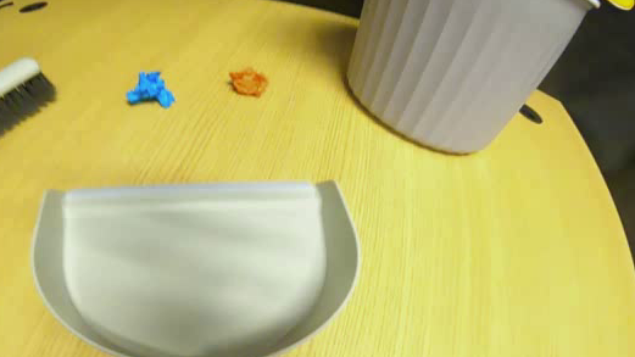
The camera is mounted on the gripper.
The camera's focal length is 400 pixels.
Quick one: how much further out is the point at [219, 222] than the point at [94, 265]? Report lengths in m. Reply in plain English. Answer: It's 0.04 m farther away.
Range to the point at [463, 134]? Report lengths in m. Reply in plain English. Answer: About 0.38 m.
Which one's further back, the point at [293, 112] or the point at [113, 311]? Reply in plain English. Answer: The point at [293, 112] is deeper.
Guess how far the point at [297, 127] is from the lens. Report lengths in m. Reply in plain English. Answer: About 0.38 m from the camera.
